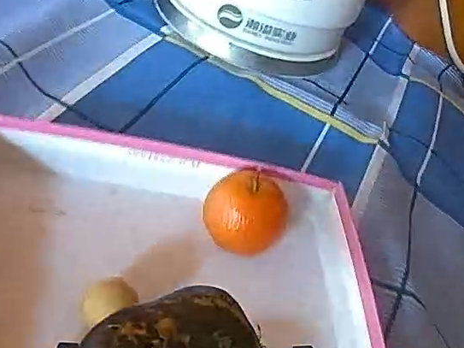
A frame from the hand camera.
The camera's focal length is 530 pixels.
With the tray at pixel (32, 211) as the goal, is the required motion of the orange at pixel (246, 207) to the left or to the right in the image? left
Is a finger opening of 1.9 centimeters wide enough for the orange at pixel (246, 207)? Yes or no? no
